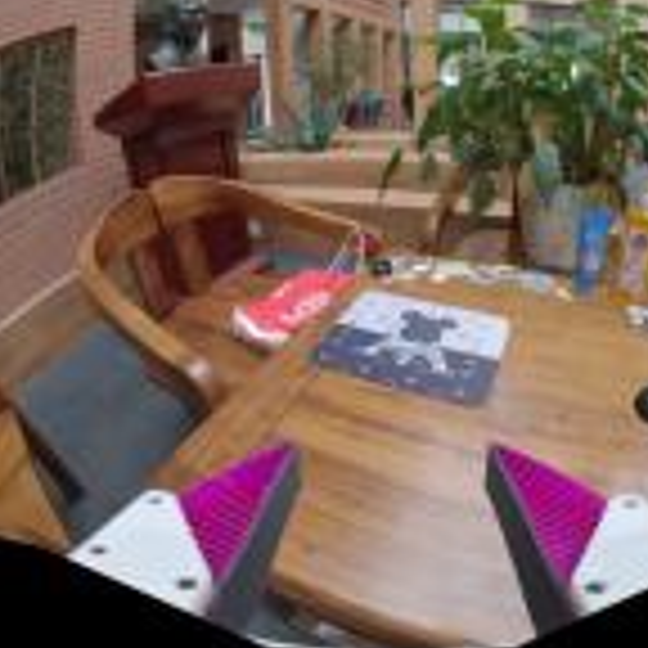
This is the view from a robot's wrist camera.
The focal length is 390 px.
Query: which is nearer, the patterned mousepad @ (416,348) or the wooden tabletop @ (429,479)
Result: wooden tabletop
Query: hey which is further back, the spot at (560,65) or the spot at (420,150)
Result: spot at (420,150)
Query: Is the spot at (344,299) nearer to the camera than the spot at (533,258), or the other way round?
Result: spot at (344,299)
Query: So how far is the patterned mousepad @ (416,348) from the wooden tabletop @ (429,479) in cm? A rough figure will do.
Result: 22
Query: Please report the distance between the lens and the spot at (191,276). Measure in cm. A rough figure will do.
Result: 114
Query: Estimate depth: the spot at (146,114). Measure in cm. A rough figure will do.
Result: 118
